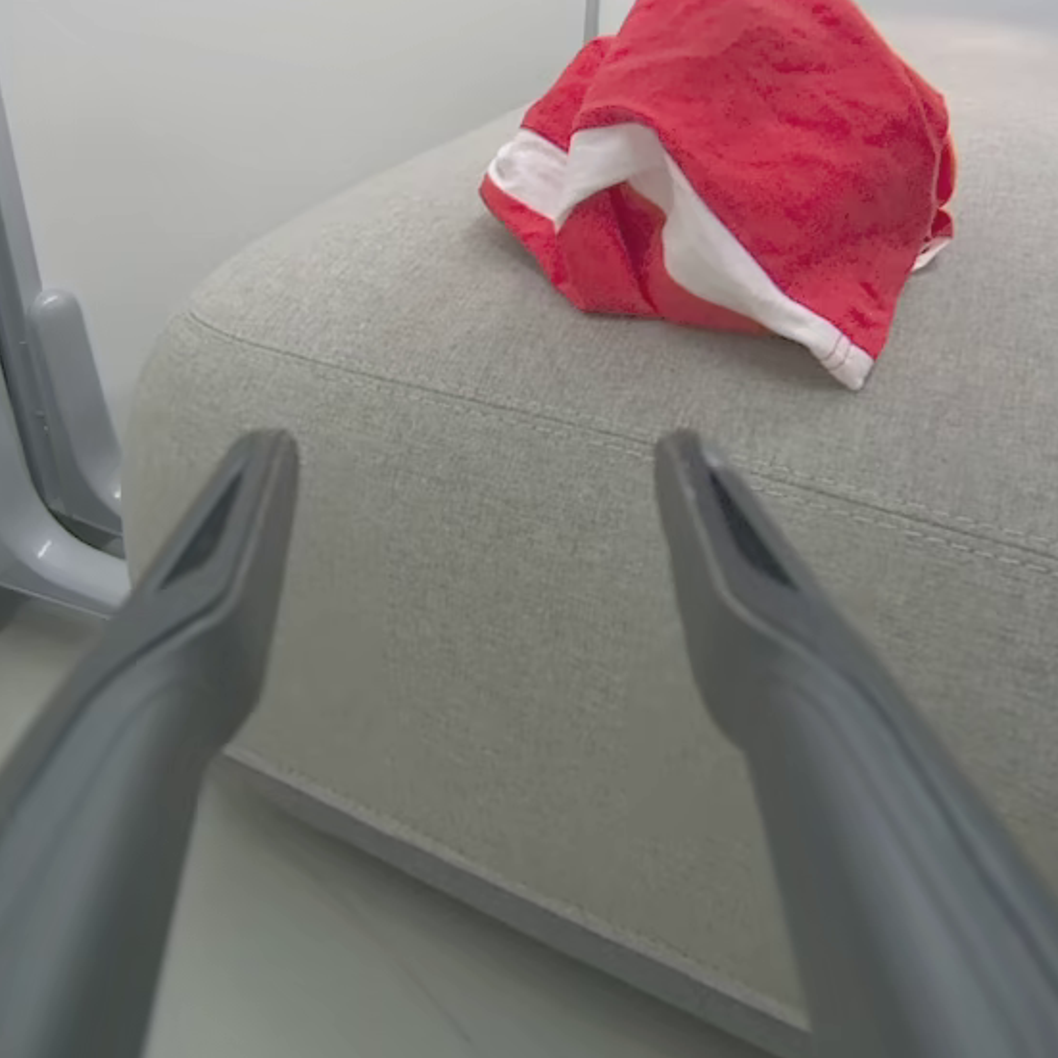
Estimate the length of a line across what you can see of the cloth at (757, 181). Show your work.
Real size ≈ 12.5 cm
Endpoints: (629, 313), (888, 48)
Size in pixels = sqrt((888 - 629)^2 + (313 - 48)^2) = 371 px
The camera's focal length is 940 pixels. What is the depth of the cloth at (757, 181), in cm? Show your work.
Depth = focal length * real size / size in pixels = 940 * 12.5 / 371 = 31.7 cm
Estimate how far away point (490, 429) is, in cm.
33.9
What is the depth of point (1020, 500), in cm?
28.0
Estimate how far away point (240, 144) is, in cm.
80.9
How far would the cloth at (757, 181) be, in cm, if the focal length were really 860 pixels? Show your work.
Depth = focal length * real size / size in pixels = 860 * 12.5 / 371 = 29.0 cm
